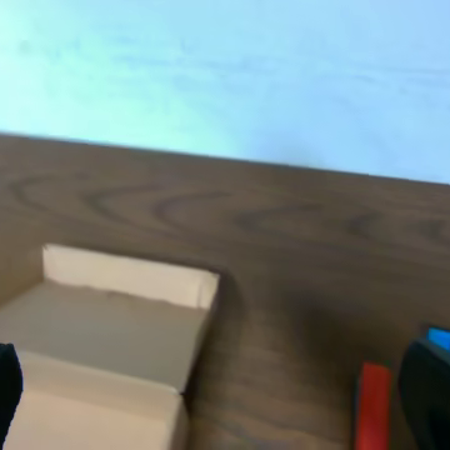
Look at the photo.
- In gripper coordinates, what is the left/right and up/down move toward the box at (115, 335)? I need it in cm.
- The gripper should go 8.0 centimetres to the left and 16.6 centimetres down.
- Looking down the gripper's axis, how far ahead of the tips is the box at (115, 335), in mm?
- The box at (115, 335): 210 millimetres.
